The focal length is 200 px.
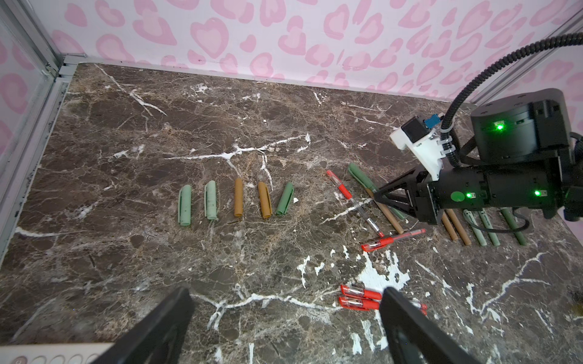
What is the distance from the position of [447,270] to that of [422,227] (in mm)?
80

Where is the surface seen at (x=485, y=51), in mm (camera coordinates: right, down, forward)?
(566, -343, 573)

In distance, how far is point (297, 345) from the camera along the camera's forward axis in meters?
0.267

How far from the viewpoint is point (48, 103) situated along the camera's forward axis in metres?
0.339

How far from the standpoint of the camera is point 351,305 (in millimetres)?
300

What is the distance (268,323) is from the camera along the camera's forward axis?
10.60 inches

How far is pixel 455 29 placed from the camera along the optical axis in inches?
19.78

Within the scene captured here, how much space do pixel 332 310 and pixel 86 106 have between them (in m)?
0.498

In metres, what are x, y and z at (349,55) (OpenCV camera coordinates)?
(0.160, -0.295, 0.509)

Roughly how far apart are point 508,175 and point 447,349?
286 millimetres

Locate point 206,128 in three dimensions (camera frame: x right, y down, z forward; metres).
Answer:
(-0.148, -0.092, 0.382)

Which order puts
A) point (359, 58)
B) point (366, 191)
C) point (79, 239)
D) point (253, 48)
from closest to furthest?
point (79, 239) < point (366, 191) < point (253, 48) < point (359, 58)

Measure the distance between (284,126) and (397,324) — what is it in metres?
0.390

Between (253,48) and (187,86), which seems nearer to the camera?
(187,86)

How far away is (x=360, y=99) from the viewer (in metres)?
0.548

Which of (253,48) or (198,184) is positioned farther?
(253,48)

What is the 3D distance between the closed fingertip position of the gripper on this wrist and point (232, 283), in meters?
0.213

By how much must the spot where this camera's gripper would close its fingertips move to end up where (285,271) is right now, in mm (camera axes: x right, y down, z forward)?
(1, 75, 209)

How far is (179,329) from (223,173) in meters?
0.282

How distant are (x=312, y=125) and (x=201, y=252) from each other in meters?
0.324

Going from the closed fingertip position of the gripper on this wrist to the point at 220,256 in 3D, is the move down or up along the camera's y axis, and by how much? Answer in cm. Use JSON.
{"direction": "down", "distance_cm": 5.0}

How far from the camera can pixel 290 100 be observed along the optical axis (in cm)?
47.6

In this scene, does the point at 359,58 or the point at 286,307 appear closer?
the point at 286,307

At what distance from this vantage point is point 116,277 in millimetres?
250

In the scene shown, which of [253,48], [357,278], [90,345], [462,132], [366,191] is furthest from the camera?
[462,132]

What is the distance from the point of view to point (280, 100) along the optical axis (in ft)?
1.531

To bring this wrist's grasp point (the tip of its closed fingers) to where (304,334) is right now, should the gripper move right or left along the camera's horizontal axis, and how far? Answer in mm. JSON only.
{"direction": "right", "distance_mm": 26}
